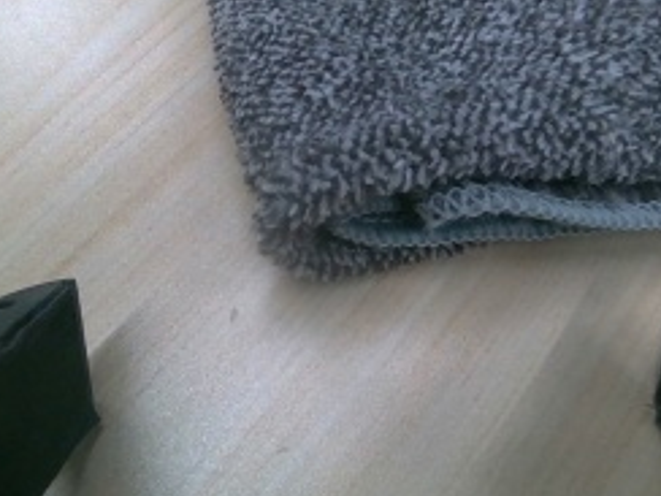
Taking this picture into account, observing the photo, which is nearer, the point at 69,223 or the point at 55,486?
the point at 55,486

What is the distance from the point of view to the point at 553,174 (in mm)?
96

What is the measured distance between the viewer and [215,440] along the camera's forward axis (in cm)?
9.5

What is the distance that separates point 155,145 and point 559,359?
0.089 m

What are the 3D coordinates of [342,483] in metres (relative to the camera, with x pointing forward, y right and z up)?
(0.093, 0.002, -0.038)

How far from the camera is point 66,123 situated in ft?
0.405

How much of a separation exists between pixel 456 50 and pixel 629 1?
3.5 cm

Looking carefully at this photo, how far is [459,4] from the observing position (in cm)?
11.1

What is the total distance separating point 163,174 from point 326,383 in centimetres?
5.3

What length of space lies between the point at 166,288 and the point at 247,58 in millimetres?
45

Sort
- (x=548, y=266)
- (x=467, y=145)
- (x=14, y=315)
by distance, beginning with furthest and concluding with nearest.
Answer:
1. (x=548, y=266)
2. (x=467, y=145)
3. (x=14, y=315)

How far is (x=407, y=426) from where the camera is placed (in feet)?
0.320

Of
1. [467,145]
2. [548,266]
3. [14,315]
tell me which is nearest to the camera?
[14,315]

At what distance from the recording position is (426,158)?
89 millimetres

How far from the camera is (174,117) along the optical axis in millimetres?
125

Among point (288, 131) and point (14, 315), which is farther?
point (288, 131)

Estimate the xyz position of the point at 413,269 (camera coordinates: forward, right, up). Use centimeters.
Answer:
(11.1, 1.5, -0.4)

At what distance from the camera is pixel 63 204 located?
114 mm

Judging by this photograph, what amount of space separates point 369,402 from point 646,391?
0.158 feet

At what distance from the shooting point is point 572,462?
96 mm

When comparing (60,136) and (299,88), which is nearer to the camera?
(299,88)

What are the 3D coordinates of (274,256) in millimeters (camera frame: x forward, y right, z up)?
(101, -10, -1)
